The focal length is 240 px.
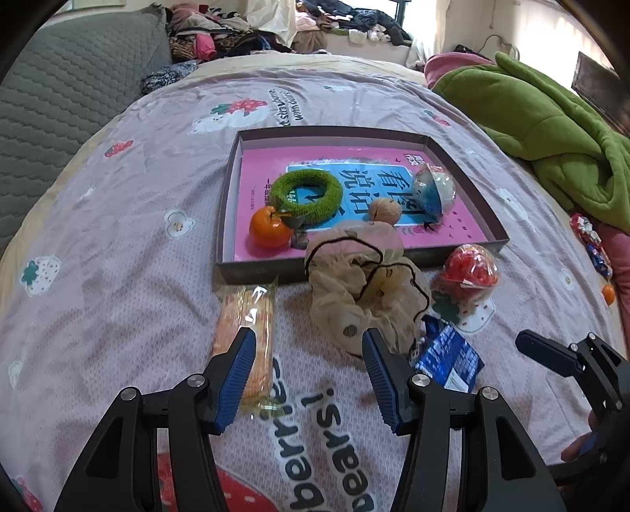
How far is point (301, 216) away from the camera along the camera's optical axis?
0.662 ft

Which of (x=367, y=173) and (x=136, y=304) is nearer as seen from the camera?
(x=136, y=304)

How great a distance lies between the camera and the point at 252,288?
170mm

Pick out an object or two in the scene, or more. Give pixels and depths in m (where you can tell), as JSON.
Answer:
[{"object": "red wrapped ball", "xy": [468, 268], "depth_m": 0.158}, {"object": "blue snack packet", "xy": [449, 358], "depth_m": 0.132}, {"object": "walnut", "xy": [384, 210], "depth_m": 0.214}, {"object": "green ring", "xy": [307, 193]}, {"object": "blue-white wrapped ball", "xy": [433, 189], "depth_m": 0.219}, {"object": "grey quilted headboard", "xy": [51, 102]}]

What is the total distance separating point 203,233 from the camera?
0.220m

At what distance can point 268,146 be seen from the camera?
1.002 feet

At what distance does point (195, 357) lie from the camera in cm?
15.4

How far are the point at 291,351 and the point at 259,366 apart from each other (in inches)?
1.24

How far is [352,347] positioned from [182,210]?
0.712 feet

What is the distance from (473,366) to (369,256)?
11.0 cm

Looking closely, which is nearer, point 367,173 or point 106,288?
point 106,288

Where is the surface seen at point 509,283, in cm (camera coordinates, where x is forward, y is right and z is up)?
(20.5, 22.3, -1.5)

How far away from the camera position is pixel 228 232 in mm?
213

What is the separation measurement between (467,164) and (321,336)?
0.396 metres

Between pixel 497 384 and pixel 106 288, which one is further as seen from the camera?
pixel 106 288

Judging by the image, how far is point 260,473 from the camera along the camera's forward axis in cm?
11.4

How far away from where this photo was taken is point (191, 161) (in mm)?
287

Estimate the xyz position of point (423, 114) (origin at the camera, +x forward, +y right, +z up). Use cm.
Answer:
(43.6, 26.0, 36.1)
